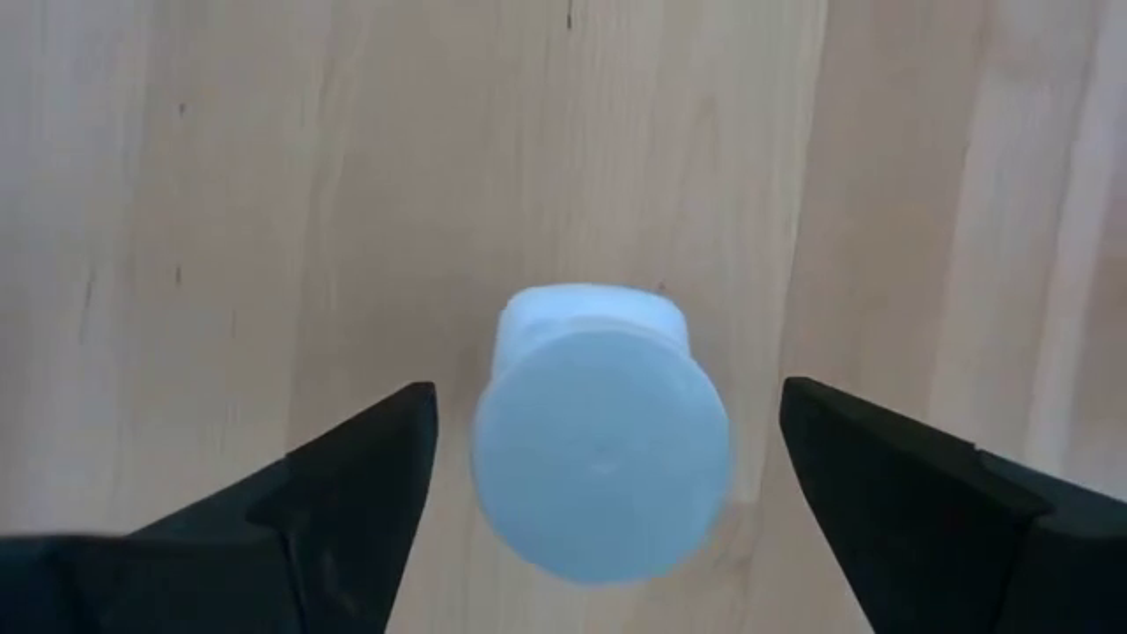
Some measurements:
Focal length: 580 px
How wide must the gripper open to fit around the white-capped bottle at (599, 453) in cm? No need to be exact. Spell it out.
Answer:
four centimetres
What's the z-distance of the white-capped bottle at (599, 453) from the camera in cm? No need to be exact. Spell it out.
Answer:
eight centimetres
